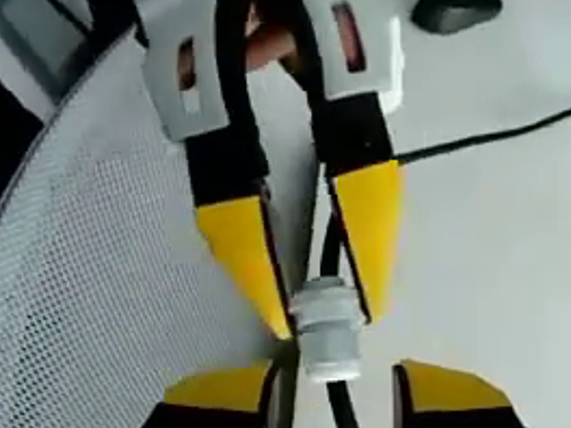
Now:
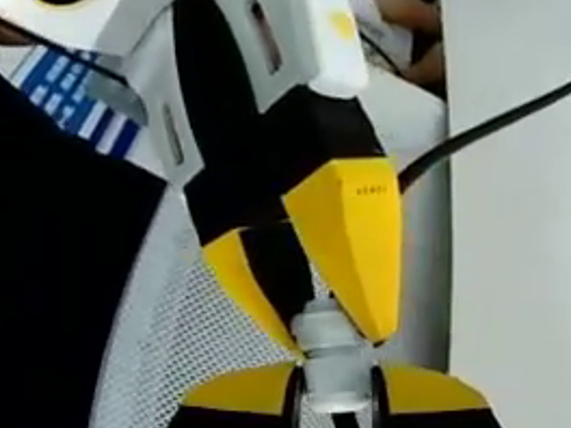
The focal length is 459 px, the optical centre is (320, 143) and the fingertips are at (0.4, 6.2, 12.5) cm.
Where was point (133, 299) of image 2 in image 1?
out of view
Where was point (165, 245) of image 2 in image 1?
[40, 188]
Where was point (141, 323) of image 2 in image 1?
[7, 272]
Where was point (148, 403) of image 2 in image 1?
[10, 363]
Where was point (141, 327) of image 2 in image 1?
[7, 277]
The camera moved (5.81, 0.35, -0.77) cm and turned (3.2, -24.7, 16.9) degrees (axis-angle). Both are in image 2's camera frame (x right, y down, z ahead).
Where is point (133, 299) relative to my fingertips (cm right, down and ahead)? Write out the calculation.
In image 1: out of view, so can't triangulate
Estimated depth ≈ 23.7 cm
Right of the camera ≈ -10.8 cm
Down from the camera ≈ 8.9 cm
From the fingertips = (right, down, depth) − fingertips = (-10.8, 8.9, 23.7) − (0.4, 6.2, 12.5) = (-11.2, 2.7, 11.2) cm
Between the fingers? no
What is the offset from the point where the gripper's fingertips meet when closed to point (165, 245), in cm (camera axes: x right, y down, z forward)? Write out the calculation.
In image 1: (40, 188)
Lens distortion: too large to triangulate
Estimated depth ≈ 26.4 cm
Right of the camera ≈ -9.5 cm
Down from the camera ≈ 6.2 cm
From the fingertips = (right, down, depth) − fingertips = (-9.5, 6.2, 26.4) − (0.4, 6.2, 12.5) = (-9.9, 0.0, 13.9) cm
Between the fingers? no
